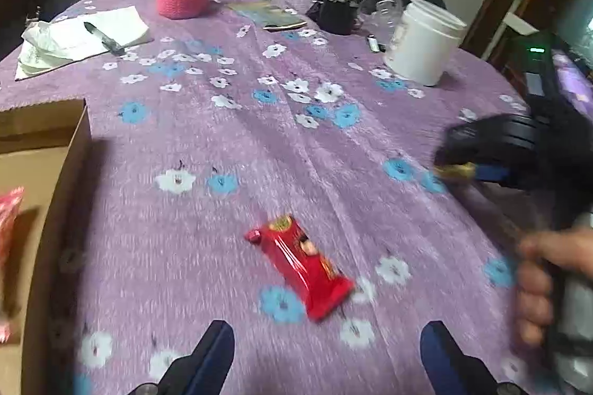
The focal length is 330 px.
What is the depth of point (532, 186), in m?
0.173
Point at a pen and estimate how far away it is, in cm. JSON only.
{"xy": [103, 38], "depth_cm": 27.8}
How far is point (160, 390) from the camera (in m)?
0.070
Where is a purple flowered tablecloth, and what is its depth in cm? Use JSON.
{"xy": [236, 137], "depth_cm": 23.4}
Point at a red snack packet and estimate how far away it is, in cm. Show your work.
Position in the image: (302, 272)
Endpoints: (268, 222), (337, 308)
Size in pixels = √((337 - 268)² + (308 - 222)²) = 110 px
True size ≈ 6.3 cm
Distance from the camera = focal length × true size / size in pixels = 330 × 6.3 / 110 = 18.9 cm
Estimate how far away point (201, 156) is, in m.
0.218
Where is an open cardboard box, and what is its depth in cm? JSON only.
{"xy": [61, 179], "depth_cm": 13.8}
